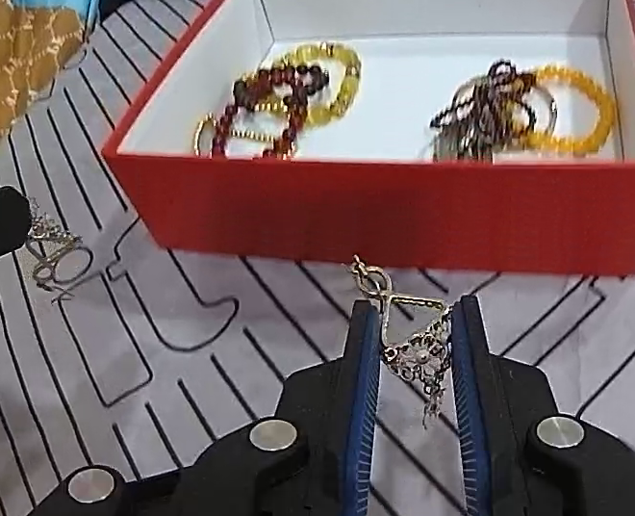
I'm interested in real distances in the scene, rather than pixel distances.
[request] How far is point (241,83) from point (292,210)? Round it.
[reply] about 13cm
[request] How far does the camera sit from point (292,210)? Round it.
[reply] about 24cm
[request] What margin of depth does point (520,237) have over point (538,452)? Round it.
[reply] about 15cm
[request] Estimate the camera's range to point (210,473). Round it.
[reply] about 7cm
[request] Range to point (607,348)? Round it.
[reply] about 21cm
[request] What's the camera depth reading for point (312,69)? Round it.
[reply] about 35cm
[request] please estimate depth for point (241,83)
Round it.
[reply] about 34cm
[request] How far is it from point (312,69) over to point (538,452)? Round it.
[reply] about 31cm
